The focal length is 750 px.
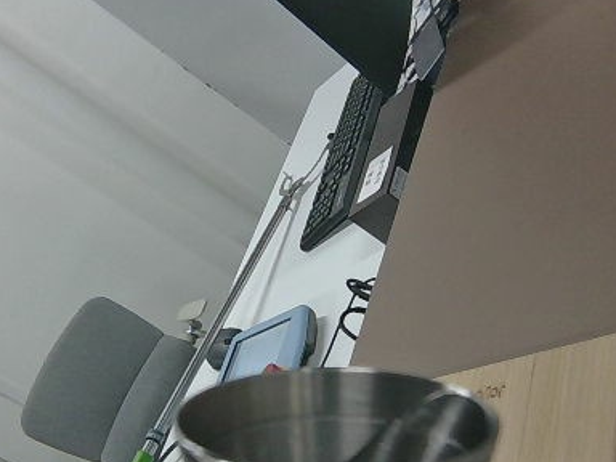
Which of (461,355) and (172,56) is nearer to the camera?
(461,355)

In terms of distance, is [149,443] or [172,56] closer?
[149,443]

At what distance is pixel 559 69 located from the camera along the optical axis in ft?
2.27

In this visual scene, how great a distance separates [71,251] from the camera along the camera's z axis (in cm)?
257.9

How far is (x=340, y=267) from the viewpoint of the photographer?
3.552 feet

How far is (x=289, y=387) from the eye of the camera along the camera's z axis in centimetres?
26.1

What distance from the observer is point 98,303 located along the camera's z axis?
2114 millimetres

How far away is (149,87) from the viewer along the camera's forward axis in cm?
238.5

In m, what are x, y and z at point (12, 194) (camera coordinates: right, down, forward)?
(-1.015, -0.124, 2.518)

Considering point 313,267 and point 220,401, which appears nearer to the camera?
point 220,401

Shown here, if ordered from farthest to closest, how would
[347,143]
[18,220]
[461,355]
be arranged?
[18,220], [347,143], [461,355]

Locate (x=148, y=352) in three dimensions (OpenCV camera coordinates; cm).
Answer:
(-46.8, 35.5, 215.4)

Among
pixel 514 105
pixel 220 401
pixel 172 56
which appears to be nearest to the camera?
pixel 220 401

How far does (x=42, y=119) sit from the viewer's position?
8.303ft

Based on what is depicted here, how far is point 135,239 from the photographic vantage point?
2.73m

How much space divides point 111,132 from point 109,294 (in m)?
0.57

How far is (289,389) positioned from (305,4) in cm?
68.9

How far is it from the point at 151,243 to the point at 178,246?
10.7 cm

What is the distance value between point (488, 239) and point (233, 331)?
69.4 cm

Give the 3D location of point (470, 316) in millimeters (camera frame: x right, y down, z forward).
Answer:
(126, 67, 583)

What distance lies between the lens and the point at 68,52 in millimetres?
2351

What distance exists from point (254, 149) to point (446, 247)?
185.5cm

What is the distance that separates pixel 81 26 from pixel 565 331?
6.865 feet
